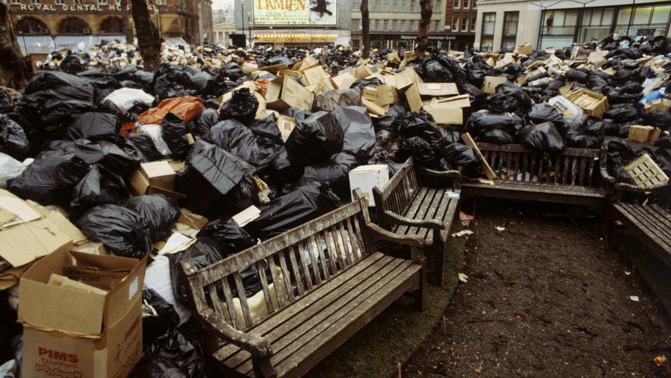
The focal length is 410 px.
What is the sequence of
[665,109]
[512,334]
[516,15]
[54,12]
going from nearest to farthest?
1. [512,334]
2. [665,109]
3. [516,15]
4. [54,12]

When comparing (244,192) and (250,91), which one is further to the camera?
(250,91)

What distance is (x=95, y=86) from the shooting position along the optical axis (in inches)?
177

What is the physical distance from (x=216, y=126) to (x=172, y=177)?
0.93 meters

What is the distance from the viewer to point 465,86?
6539mm

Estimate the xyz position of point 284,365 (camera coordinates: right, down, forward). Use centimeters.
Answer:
(-25, 88, 208)

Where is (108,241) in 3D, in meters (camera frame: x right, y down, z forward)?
(-1.50, 0.35, 2.74)

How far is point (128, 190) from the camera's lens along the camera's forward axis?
3602mm

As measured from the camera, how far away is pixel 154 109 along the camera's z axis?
4.89 metres

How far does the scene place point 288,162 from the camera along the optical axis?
4.09 meters

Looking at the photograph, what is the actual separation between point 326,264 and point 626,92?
31.1 ft

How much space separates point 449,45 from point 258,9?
2133 cm

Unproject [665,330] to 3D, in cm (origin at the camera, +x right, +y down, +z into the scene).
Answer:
(242, 103, 304)

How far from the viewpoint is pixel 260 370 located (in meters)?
1.94

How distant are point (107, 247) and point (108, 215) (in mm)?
246

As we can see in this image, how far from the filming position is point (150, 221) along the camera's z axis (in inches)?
124

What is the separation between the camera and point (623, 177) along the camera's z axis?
4.68m

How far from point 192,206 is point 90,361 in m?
1.93

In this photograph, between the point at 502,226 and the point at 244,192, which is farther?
the point at 502,226

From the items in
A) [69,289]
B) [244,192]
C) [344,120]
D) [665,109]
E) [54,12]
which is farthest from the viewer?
[54,12]

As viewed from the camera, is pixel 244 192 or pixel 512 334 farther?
pixel 244 192

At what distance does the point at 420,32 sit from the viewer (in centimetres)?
1157

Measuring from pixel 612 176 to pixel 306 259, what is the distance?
151 inches
